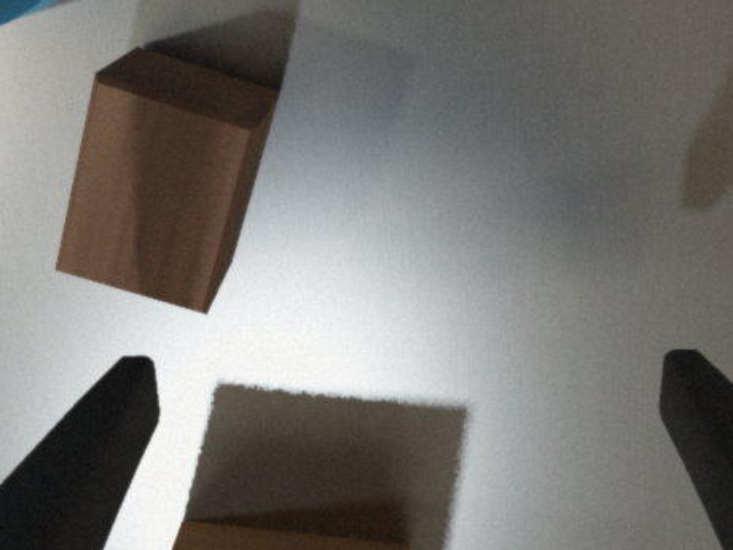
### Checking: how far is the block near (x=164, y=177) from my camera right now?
about 5.6 in

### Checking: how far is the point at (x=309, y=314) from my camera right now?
about 7.0 in

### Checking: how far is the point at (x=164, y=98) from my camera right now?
about 5.4 in

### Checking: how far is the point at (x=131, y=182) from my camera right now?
about 5.6 in

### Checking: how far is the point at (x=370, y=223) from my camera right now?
about 6.6 in

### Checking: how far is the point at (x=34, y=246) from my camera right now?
about 6.8 in

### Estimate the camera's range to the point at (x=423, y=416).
about 7.3 in

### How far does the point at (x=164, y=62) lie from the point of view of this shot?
about 6.0 in

